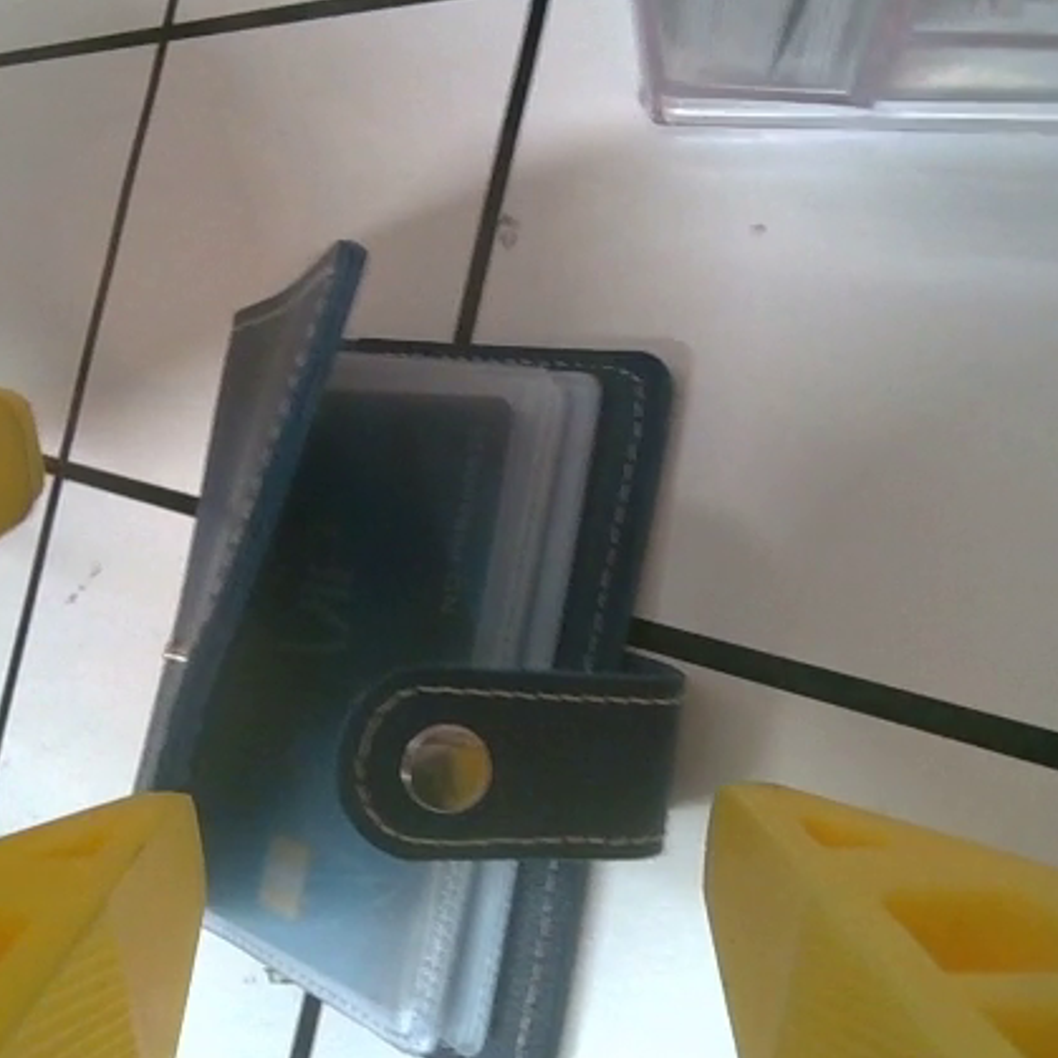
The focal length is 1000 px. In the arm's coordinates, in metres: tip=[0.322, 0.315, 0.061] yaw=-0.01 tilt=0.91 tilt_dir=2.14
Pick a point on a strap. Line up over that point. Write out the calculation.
Strap: at (569, 778)
Spot straight below the gripper: (545, 825)
Offset right in the image: about 0.002 m
Offset up in the image: about 0.005 m
Image right, in the arm's axes = (cos(yaw), sin(yaw)) = (cos(-0.01), sin(-0.01)) = (1.000, -0.010)
Image up, in the arm's axes = (-sin(yaw), cos(yaw)) = (0.010, 1.000)
Move = offset right * image right + offset up * image up = 0.002 * (1.000, -0.010) + 0.005 * (0.010, 1.000) = (0.002, 0.005) m
Target = tip + move = (0.322, 0.315) + (0.002, 0.005) = (0.324, 0.320) m
Length of the move = sqrt(0.002^2 + 0.005^2) = 0.005 m
Lined up to begin with (within 0.02 m)? 0.005 < 0.02, so yes
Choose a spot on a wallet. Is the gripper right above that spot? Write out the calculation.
Wallet: at (412, 725)
Spot straight below the gripper: (545, 825)
Offset right in the image: about -0.009 m
Offset up in the image: about 0.011 m
Image right, in the arm's axes = (cos(yaw), sin(yaw)) = (cos(-0.01), sin(-0.01)) = (1.000, -0.010)
Image up, in the arm's axes = (-sin(yaw), cos(yaw)) = (0.010, 1.000)
Move = offset right * image right + offset up * image up = -0.009 * (1.000, -0.010) + 0.011 * (0.010, 1.000) = (-0.009, 0.011) m
Target = tip + move = (0.322, 0.315) + (-0.009, 0.011) = (0.313, 0.326) m
Length of the move = sqrt((-0.009)^2 + 0.011^2) = 0.014 m
Lined up (within 0.02 m)? 0.014 < 0.02, so yes
